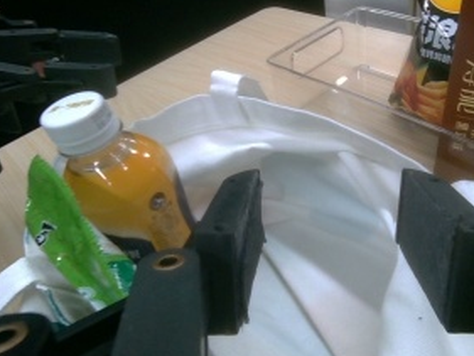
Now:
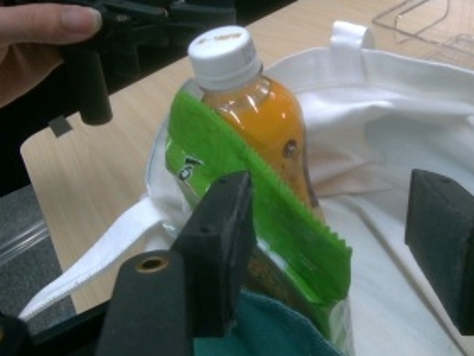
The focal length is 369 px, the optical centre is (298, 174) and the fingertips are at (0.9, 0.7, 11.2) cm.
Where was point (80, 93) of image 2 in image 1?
out of view
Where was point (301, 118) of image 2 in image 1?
[169, 171]
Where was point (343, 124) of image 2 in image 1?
[229, 164]
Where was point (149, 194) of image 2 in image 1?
[25, 254]
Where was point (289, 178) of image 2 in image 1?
[157, 230]
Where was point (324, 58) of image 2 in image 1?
[208, 103]
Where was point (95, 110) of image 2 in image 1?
out of view
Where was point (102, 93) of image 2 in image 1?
out of view
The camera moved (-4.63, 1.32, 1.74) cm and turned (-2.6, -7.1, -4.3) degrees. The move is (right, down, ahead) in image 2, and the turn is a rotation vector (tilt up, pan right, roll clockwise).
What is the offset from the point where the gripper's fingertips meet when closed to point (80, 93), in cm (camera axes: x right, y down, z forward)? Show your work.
In image 1: out of view, so can't triangulate
Depth by eye ≈ 27.2 cm
Right of the camera = (x - centre x) × depth / focal length = (80 - 298) × 27.2 / 369 = -16.1 cm
Down from the camera = (y - centre y) × depth / focal length = (93 - 174) × 27.2 / 369 = -6.0 cm
Offset = (right, down, depth) - fingertips = (-16.1, -6.0, 27.2) - (0.9, 0.7, 11.2) = (-17.0, -6.7, 16.0) cm
Between the fingers? no
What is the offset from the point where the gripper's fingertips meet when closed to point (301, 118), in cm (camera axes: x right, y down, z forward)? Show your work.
In image 1: (169, 171)
Lens distortion: small
Without the rotation = (169, 171) rotated by (2.6, 7.1, 4.3) degrees = (219, 147)
Parallax in x = 219 - 301 = -82 px
Pixels from centre = 219 - 298 = -79 px
Depth = (focal length × move right - pixels from centre × move ahead) / parallax = (369 × (-4.63) - (-79) × 1.74) / (-82) = (-1708.47 - (-137.46)) / (-82) = -1571.01 / (-82) = 19.2 cm
Right of the camera = (x - centre x) × depth / focal length = (301 - 298) × 19.2 / 369 = 0.2 cm
Down from the camera = (y - centre y) × depth / focal length = (118 - 174) × 19.2 / 369 = -2.9 cm
Offset = (right, down, depth) - fingertips = (0.2, -2.9, 19.2) - (0.9, 0.7, 11.2) = (-0.7, -3.6, 8.0) cm
Between the fingers? no
